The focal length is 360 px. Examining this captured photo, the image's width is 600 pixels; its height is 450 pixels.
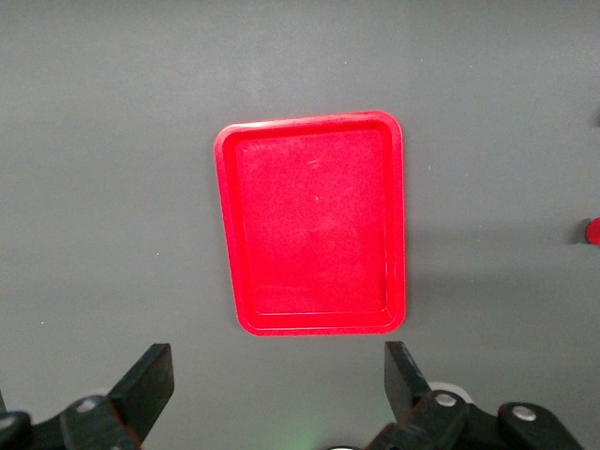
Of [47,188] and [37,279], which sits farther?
[37,279]

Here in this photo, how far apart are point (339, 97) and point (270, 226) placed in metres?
0.217

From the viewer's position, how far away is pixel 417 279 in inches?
22.19

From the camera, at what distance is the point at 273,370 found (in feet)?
2.072

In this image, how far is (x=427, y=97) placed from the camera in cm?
50.1

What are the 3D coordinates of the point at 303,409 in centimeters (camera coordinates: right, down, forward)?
(0.1, 32.0, 64.3)

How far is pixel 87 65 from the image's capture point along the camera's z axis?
542 mm

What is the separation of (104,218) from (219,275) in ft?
0.700

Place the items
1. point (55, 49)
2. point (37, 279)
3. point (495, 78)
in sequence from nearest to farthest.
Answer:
1. point (495, 78)
2. point (55, 49)
3. point (37, 279)

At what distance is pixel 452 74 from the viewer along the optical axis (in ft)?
1.611

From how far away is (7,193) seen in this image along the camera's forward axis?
0.607 metres

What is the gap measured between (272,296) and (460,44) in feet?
1.504

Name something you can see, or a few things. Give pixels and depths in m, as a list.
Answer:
- red tray (231, 234): 0.564 m

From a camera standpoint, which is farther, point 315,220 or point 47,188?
point 47,188

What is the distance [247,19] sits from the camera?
1.648 ft

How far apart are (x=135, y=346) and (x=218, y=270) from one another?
0.737 feet

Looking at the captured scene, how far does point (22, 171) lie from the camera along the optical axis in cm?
59.4

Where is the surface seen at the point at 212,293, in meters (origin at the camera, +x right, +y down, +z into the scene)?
(-0.152, 0.109, 0.610)
